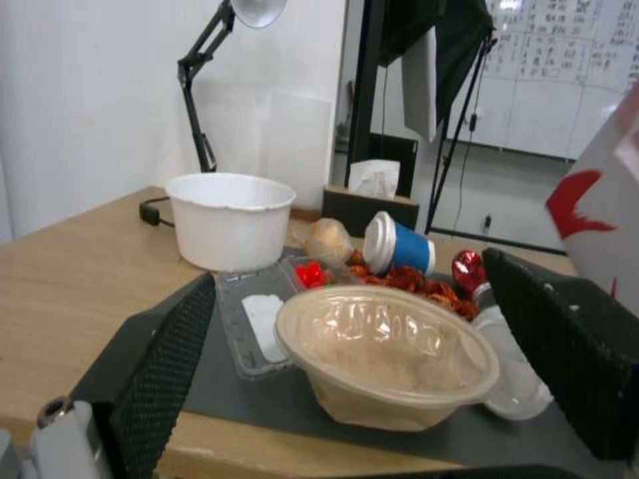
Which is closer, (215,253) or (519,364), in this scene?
(519,364)

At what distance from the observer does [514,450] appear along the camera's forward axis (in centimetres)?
29.0

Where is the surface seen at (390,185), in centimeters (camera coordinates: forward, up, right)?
(77.1, 10.5, 16.5)

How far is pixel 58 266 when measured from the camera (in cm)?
45.4

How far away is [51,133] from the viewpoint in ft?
2.779

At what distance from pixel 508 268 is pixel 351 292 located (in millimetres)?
254

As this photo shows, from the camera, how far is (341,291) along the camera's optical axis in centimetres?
34.9

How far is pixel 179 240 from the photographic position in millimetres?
518

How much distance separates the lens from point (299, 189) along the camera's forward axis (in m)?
0.809

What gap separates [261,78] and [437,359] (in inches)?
26.08

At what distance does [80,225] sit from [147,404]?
649mm

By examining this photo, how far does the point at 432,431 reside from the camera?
11.77 inches

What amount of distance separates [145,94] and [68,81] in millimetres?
205

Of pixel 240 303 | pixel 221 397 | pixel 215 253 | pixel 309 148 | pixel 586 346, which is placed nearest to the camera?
pixel 586 346

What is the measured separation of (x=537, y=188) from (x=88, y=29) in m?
3.241

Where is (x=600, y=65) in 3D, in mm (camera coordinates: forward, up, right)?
(2290, 965, 1990)

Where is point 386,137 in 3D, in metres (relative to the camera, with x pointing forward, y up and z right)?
(2.661, 0.664, 0.536)

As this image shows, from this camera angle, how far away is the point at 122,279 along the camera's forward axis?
1.474 feet

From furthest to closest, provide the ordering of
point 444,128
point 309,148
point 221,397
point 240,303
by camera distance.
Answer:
point 444,128
point 309,148
point 240,303
point 221,397

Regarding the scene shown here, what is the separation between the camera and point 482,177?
112.36 inches

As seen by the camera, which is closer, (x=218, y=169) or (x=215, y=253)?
(x=215, y=253)

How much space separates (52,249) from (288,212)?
368 millimetres

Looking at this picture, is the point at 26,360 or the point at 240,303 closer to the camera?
the point at 26,360
